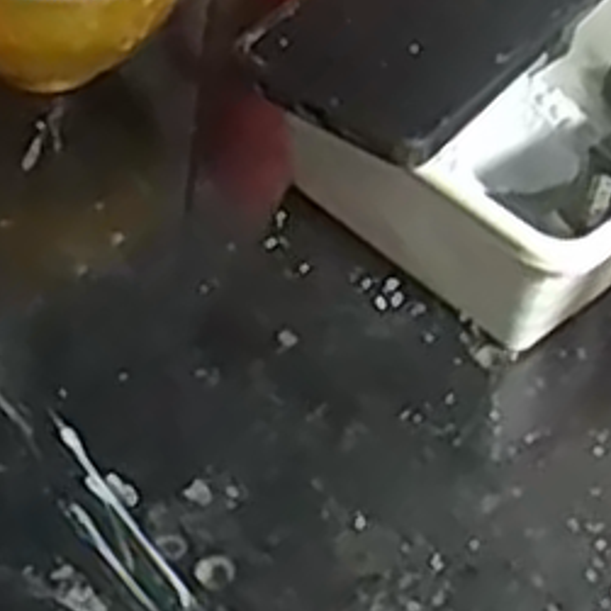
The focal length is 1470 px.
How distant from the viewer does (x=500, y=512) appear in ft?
1.475

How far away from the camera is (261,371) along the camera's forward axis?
476 mm

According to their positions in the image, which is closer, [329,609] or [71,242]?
[329,609]

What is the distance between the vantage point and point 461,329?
1.654 feet

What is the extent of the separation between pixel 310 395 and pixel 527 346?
0.076m

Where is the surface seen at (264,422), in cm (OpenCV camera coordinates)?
(-1.3, 3.6, 46.3)

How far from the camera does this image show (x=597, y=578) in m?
0.439

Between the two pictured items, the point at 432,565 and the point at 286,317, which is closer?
the point at 432,565

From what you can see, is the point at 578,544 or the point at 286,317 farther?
the point at 286,317

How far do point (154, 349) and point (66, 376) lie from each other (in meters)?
0.031

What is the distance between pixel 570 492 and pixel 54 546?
156 millimetres

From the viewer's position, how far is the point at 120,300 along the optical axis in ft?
1.612

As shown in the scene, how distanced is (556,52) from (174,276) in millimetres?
210

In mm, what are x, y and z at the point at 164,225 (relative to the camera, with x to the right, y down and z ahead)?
(-50, -29, 522)

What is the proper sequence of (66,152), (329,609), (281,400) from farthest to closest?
1. (66,152)
2. (281,400)
3. (329,609)

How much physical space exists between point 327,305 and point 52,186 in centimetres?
11.2

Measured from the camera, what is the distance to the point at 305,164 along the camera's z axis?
1.773 feet

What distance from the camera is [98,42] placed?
1.704 feet

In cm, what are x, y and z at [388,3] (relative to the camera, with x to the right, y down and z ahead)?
(2.9, -10.5, 51.0)

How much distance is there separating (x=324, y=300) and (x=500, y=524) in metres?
0.101

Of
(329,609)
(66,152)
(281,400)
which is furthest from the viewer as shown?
(66,152)

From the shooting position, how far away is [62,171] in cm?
53.5

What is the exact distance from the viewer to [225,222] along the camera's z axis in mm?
525
